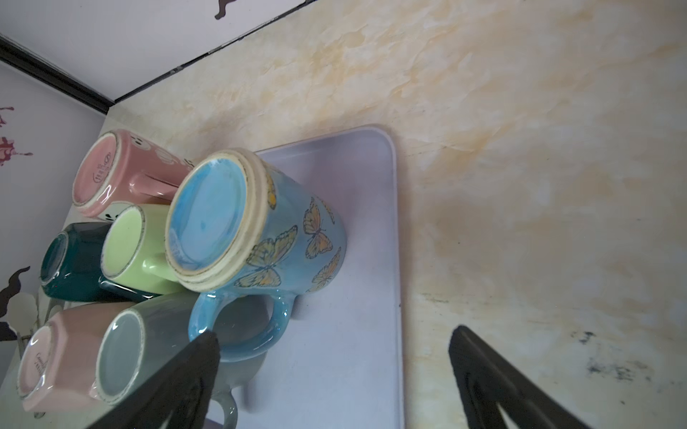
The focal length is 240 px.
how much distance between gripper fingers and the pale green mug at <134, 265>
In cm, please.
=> about 18.0 cm
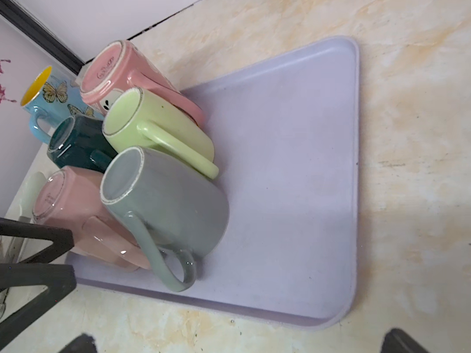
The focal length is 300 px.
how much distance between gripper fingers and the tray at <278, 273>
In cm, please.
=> about 15.8 cm
